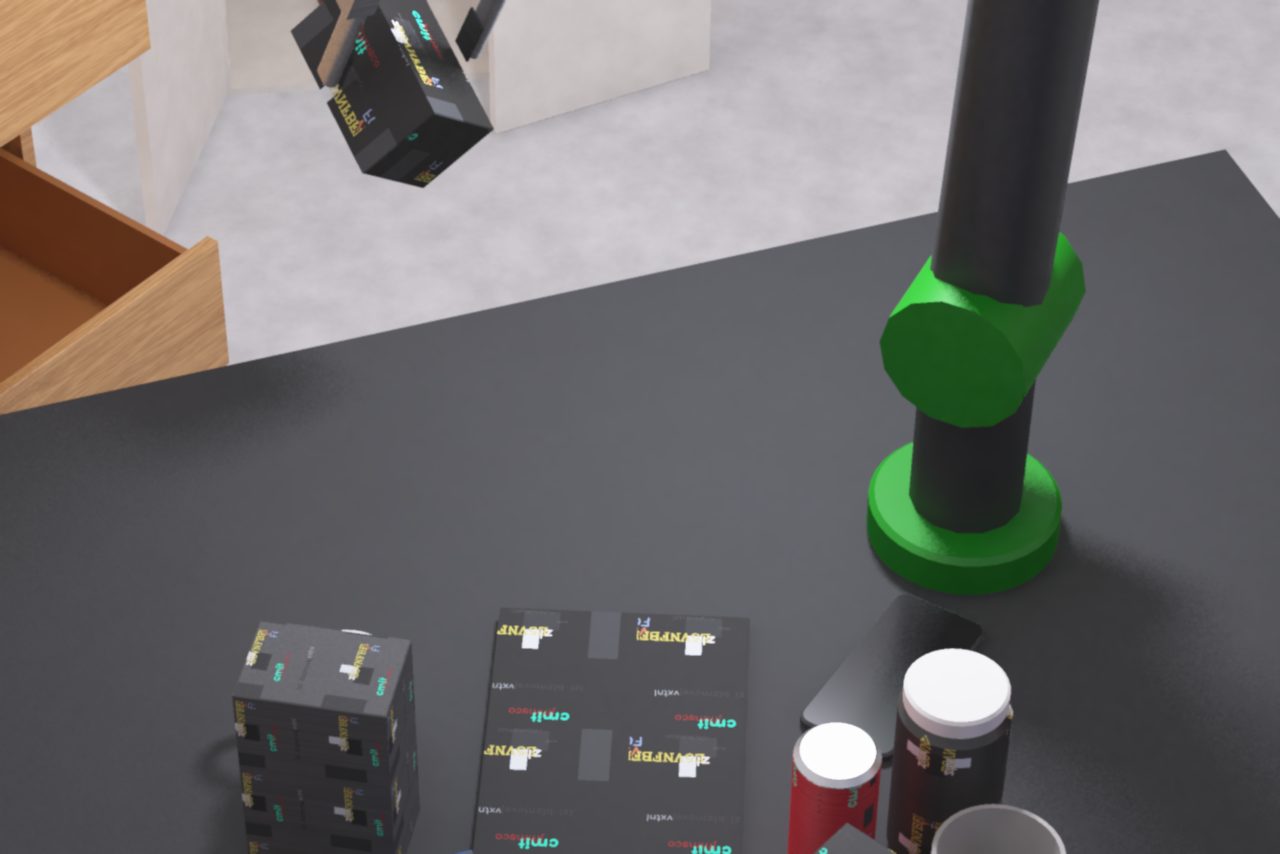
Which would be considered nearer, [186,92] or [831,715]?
[831,715]

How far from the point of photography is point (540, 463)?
2.428 m

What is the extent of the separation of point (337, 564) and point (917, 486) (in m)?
0.401

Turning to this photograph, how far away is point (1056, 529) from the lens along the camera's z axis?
2.342 meters

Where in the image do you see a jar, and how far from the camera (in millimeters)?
[947, 745], 2060 millimeters

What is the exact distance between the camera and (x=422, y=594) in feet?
7.642

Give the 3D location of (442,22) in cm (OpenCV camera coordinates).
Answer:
(-22.6, -46.3, 391.2)

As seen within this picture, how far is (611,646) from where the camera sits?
89.82 inches

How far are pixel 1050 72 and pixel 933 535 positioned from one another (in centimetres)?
39.1

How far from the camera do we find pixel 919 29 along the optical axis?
3926mm

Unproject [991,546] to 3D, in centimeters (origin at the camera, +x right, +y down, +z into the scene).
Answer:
(23.9, 8.1, 231.9)

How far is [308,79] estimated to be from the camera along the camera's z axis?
12.558 feet

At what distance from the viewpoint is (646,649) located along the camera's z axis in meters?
2.280

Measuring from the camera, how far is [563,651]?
227.8cm

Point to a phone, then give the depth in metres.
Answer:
(886, 666), 2.271 metres

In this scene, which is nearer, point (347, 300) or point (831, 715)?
point (831, 715)

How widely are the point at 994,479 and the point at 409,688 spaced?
1.473 ft

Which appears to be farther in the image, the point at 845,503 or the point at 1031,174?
the point at 845,503

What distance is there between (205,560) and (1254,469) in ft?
2.438
